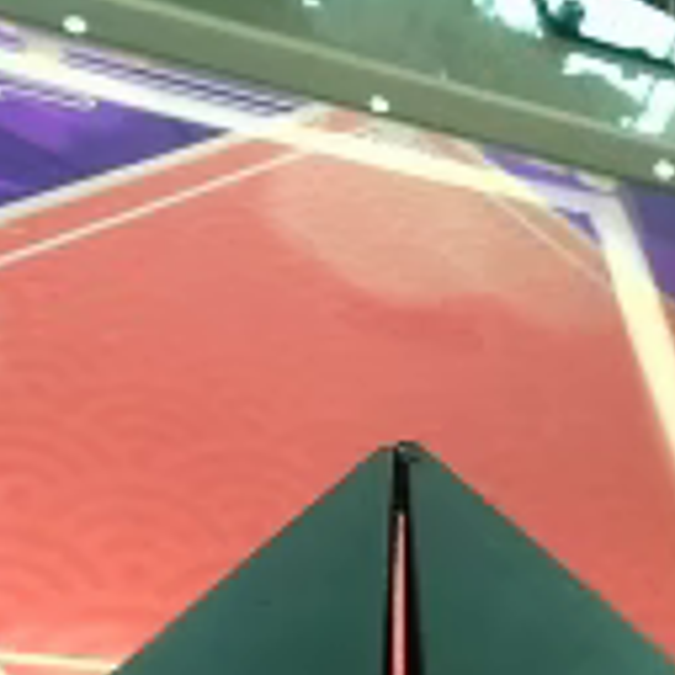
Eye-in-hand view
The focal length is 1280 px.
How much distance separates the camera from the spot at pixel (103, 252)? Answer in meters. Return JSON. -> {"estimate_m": 0.78}
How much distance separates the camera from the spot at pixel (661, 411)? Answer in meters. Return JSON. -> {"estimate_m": 0.85}
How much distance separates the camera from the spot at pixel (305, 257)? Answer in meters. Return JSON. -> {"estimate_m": 0.84}
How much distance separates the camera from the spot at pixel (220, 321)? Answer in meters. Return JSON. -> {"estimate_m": 0.77}
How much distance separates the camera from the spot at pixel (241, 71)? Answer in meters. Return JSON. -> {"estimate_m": 0.98}
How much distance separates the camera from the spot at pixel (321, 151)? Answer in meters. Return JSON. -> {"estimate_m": 0.94}
